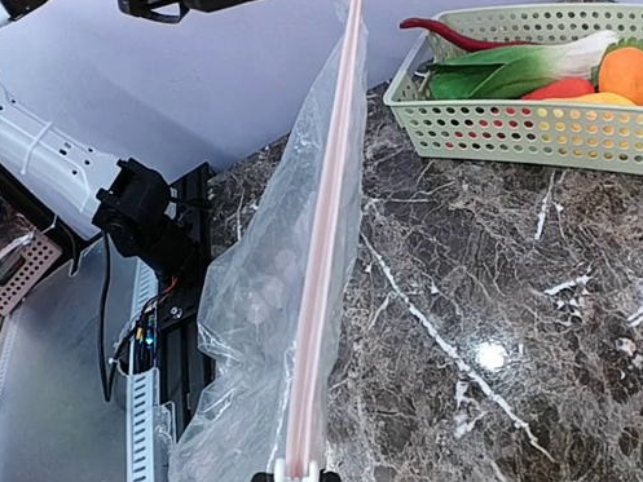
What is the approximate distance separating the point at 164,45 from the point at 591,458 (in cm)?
66.4

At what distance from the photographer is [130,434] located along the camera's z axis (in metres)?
0.408

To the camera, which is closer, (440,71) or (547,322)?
(547,322)

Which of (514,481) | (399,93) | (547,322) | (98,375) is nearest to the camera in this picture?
(514,481)

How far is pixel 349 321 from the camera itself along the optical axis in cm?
38.9

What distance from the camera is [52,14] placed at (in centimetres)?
47.8

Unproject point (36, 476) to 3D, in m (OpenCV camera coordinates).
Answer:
(-0.358, 0.295, 0.423)

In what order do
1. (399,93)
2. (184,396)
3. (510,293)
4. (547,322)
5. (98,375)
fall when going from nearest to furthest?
(547,322) < (510,293) < (184,396) < (399,93) < (98,375)

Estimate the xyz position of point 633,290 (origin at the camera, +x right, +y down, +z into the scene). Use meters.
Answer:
(0.242, 0.034, 0.285)

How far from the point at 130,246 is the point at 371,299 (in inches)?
10.71

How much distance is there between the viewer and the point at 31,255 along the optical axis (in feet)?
2.254

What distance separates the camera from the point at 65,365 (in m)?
0.537

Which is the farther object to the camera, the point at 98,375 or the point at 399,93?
the point at 98,375

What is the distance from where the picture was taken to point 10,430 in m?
0.502

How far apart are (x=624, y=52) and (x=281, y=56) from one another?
457 millimetres

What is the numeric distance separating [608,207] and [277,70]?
0.486m

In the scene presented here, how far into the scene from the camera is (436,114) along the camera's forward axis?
41.2 cm

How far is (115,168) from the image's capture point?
438 mm

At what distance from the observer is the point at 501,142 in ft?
1.316

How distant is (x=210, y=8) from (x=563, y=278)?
0.312 metres

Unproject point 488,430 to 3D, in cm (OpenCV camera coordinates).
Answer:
(11.8, 13.0, 27.5)

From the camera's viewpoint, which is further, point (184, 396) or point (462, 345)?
point (184, 396)

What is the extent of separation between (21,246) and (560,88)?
0.827 meters
